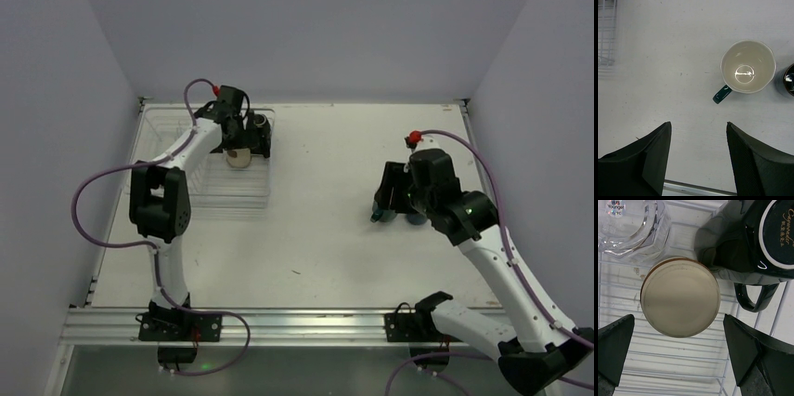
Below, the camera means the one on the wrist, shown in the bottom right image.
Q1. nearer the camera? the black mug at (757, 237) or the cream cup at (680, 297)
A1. The black mug

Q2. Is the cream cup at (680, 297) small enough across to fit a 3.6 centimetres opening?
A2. No

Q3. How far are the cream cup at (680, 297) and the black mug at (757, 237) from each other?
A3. About 7 centimetres

